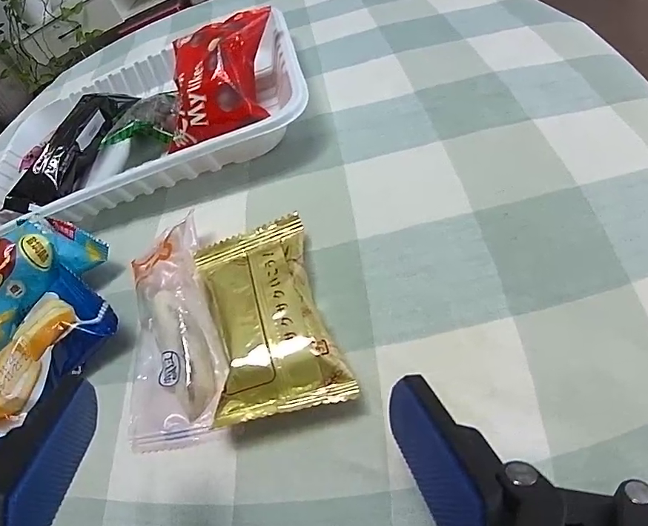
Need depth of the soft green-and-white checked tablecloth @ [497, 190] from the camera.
Around 19.9 cm.
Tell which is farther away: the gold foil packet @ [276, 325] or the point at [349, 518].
The gold foil packet @ [276, 325].
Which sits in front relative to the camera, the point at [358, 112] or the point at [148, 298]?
The point at [148, 298].
